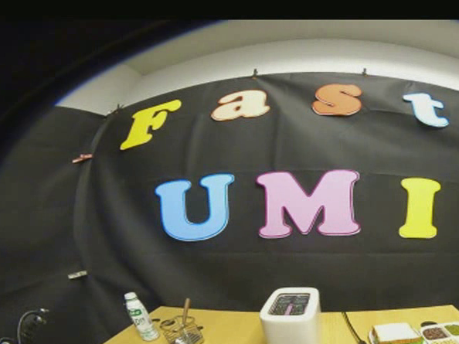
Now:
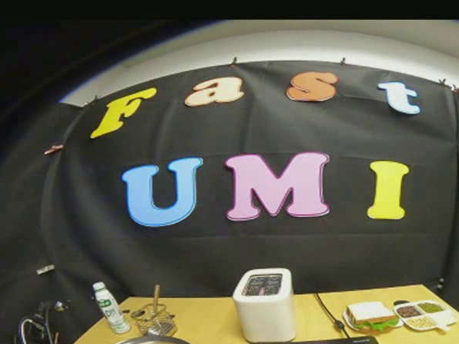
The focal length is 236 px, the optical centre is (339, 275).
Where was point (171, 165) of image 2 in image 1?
[203, 181]
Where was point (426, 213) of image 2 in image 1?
[458, 232]
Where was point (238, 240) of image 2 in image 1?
[270, 257]
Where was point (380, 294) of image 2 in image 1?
[408, 315]
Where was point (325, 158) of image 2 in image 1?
[356, 175]
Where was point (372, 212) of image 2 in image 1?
[403, 231]
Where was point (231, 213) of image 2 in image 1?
[263, 231]
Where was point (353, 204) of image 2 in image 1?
[384, 223]
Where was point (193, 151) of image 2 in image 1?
[224, 167]
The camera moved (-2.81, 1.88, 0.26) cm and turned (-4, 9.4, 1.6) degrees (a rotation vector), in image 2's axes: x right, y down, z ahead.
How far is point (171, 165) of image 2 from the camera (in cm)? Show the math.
In image 1: (203, 181)
Lens distortion: too large to triangulate
Depth by eye ≈ 60.7 cm
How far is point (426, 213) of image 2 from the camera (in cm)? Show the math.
In image 1: (458, 232)
Lens distortion: too large to triangulate
Depth by eye ≈ 97.1 cm
